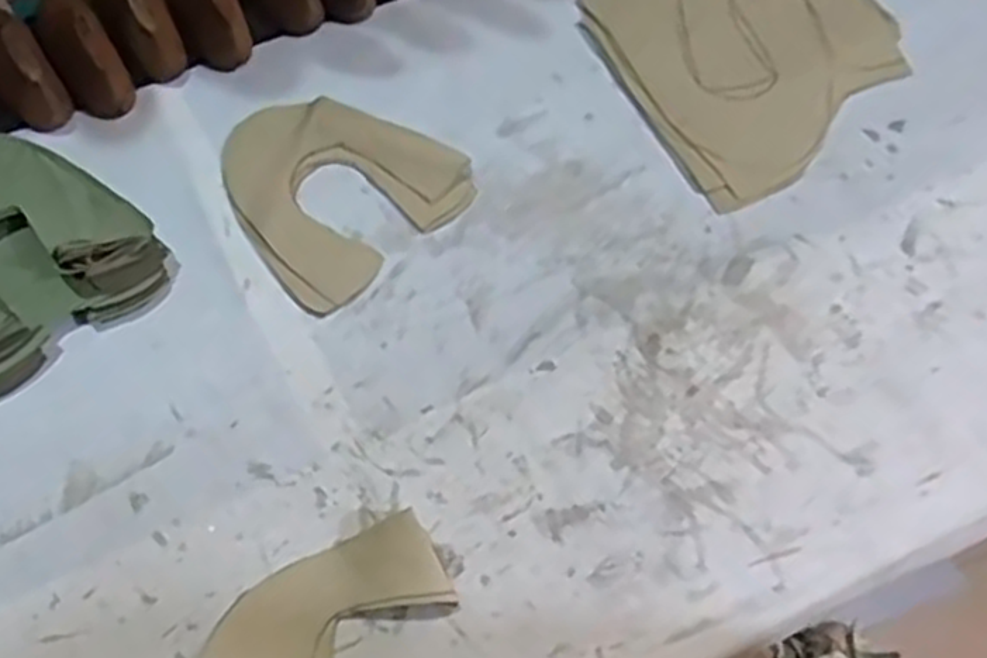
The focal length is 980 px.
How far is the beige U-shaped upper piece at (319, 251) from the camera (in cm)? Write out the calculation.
Edge pixels: (285, 290), (460, 151)
True span ≈ 16.5 cm
Span in the image = sqrt((460 - 285)^2 + (290 - 151)^2) = 223 px
Depth = focal length * true span / span in the image = 980 * 16.5 / 223 = 72.5 cm
